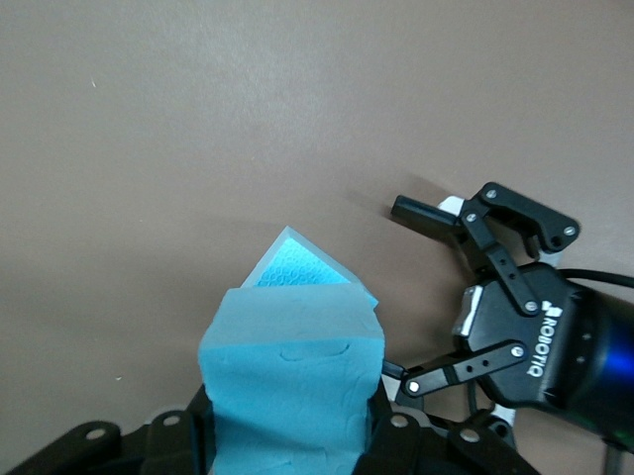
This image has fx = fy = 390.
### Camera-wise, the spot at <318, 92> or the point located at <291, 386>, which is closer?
Going with the point located at <291, 386>.

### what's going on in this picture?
a light blue foam-like block sits between black gripper fingers at the bottom, with another blue piece behind it and a second black robotic gripper to the right, all over a plain greyish-brown surface.

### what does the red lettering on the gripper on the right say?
the lettering is actually white, and it says robotiq.

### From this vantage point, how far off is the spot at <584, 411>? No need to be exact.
About 0.19 m from the camera.

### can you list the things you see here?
there are light blue foam-like pieces, black gripper fingers, another black robot gripper with a cable, and a plain greyish-brown surface.

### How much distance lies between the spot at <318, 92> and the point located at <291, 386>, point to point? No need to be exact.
About 0.18 m.

